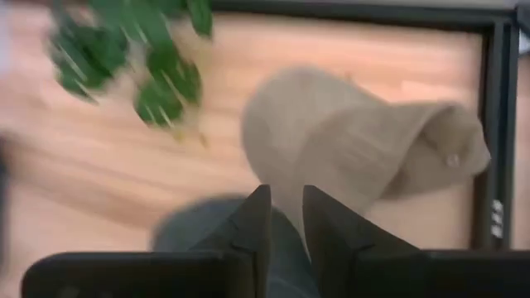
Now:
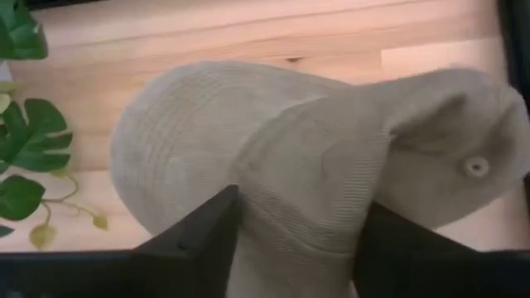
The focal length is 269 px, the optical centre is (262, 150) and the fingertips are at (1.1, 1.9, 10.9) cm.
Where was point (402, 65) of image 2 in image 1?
[413, 91]
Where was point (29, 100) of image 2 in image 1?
[191, 61]
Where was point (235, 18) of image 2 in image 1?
[323, 44]
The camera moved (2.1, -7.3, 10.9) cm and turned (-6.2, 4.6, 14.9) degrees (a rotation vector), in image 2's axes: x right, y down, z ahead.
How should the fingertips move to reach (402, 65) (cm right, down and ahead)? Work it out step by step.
In image 1: (413, 91)
Lens distortion: small
Without the rotation = (413, 91) rotated by (6.2, -4.6, -14.9) degrees = (367, 28)
Parallax in y = 28 - 65 = -37 px
Pixels from centre = 28 - 150 = -122 px
Depth = (focal length * move down - pixels from centre * move ahead) / parallax = (269 * (-7.3) - (-122) * 10.9) / (-37) = (-1963.7 - (-1329.8)) / (-37) = -633.9 / (-37) = 17.1 cm
Right of the camera = (x - centre x) * depth / focal length = (402 - 262) * 17.1 / 269 = 8.9 cm
Down from the camera = (y - centre y) * depth / focal length = (65 - 150) * 17.1 / 269 = -5.4 cm
From the fingertips = (right, down, depth) - fingertips = (8.9, -5.4, 17.1) - (1.1, 1.9, 10.9) = (7.8, -7.3, 6.2) cm
If I closed now, would that point be between the fingertips? no
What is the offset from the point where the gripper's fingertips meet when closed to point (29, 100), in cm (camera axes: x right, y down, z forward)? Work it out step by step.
In image 1: (191, 61)
Lens distortion: small
Without the rotation = (191, 61) rotated by (6.2, -4.6, -14.9) degrees = (138, 51)
Parallax in x = 138 - 29 = 109 px
Pixels from centre = 138 - 262 = -124 px
Depth = (focal length * move right - pixels from centre * move ahead) / parallax = (269 * 2.1 - (-124) * 10.9) / 109 = (564.9 - (-1351.6)) / 109 = 1916.5 / 109 = 17.6 cm
Right of the camera ≈ -15.5 cm
Down from the camera ≈ -3.3 cm
From the fingertips = (right, down, depth) - fingertips = (-15.5, -3.3, 17.6) - (1.1, 1.9, 10.9) = (-16.6, -5.2, 6.7) cm
If I closed now, would that point be between the fingertips? no
